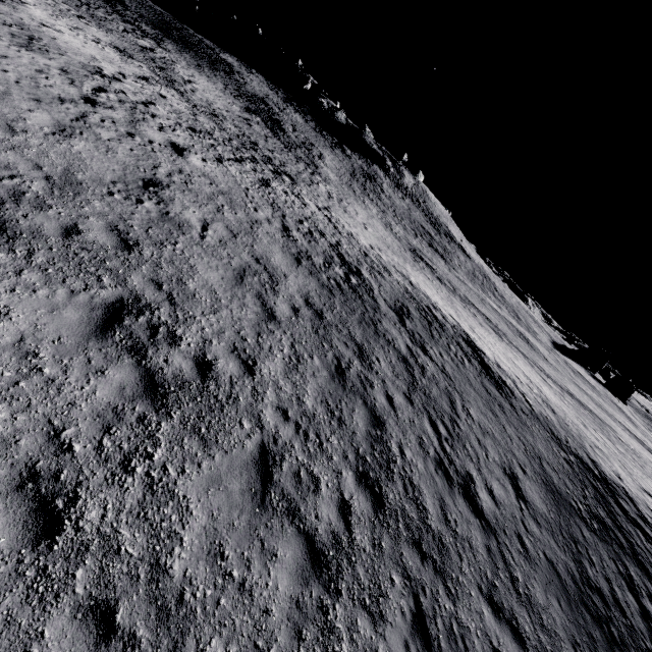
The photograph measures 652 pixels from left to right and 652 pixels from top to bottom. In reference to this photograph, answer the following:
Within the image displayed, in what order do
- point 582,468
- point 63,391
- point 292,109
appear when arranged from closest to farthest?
point 63,391 < point 582,468 < point 292,109

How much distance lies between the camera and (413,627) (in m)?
5.85

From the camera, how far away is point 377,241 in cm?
3003

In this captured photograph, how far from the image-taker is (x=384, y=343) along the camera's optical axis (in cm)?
1261

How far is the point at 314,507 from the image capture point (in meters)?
6.21

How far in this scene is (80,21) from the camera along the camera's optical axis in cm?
2233

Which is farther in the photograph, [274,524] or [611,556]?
[611,556]

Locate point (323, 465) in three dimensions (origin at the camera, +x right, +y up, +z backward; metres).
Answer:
(-0.05, -2.99, -7.00)

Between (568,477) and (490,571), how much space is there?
353 inches

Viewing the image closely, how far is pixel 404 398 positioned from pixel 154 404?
762 centimetres

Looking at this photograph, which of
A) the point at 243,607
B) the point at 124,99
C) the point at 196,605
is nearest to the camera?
the point at 196,605

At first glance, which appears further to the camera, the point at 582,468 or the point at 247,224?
the point at 582,468

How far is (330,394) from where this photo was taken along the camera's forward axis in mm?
8680

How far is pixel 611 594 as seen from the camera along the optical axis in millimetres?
9875

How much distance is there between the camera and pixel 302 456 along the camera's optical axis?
6805 mm

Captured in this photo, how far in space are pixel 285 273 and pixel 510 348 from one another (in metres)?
26.9

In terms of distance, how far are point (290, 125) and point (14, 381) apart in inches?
2164

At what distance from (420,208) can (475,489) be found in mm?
72319

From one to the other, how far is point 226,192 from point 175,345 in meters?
9.30

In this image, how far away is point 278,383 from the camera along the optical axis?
7777mm

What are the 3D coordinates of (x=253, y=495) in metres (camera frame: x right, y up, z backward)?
(-1.26, -2.94, -5.64)

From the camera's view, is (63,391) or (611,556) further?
(611,556)

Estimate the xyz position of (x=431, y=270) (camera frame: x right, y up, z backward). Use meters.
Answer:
(12.66, 6.67, -39.16)
